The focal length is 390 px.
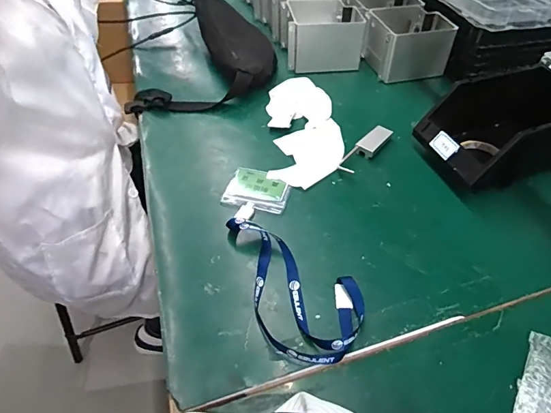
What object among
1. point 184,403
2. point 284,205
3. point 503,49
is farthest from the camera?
point 503,49

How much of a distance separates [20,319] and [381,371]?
1132 mm

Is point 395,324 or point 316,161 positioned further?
point 316,161

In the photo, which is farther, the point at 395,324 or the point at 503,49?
the point at 503,49

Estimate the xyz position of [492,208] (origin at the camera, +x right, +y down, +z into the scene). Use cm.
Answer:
(33.6, 0.4, 57.6)

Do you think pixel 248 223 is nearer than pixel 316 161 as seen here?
Yes

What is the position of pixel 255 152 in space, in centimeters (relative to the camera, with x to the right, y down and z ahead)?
(-3.3, -9.3, 67.5)

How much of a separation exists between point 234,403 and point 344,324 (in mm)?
149

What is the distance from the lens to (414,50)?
78.9cm

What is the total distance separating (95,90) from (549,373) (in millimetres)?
790

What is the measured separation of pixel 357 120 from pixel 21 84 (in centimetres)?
53.7

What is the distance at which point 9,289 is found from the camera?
1.212 m

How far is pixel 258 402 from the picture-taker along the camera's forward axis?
412mm

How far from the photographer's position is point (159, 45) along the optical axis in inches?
36.18

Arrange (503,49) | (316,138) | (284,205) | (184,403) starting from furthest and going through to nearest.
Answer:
(503,49)
(316,138)
(284,205)
(184,403)

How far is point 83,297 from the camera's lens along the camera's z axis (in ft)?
2.633

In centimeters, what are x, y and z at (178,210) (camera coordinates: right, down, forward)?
(-13.9, 0.5, 58.0)

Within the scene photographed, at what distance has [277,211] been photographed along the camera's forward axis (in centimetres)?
58.7

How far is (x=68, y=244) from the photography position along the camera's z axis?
73.9cm

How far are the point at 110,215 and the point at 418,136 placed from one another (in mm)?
600

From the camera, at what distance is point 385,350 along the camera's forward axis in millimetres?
442

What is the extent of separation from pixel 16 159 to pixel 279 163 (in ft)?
1.322

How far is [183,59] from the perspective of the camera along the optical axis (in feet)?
2.969
